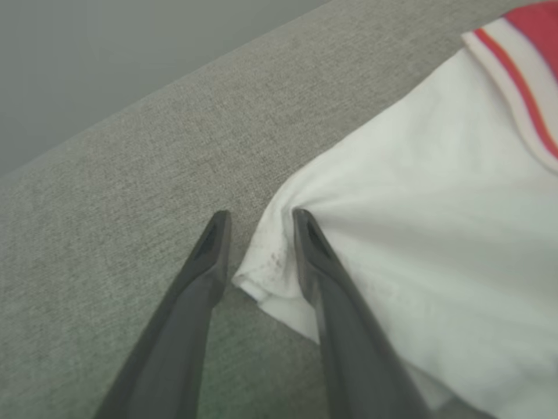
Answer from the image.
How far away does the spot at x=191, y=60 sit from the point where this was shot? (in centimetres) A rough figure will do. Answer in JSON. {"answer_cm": 34}
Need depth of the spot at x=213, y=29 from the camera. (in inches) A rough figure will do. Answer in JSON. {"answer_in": 13}
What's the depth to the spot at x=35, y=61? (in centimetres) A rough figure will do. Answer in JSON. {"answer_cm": 26}
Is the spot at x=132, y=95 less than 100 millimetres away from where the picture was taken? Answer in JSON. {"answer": false}
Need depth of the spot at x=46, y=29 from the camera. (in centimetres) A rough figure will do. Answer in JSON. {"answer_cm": 24}
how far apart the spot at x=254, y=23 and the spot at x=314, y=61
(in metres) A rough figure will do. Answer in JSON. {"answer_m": 0.26}
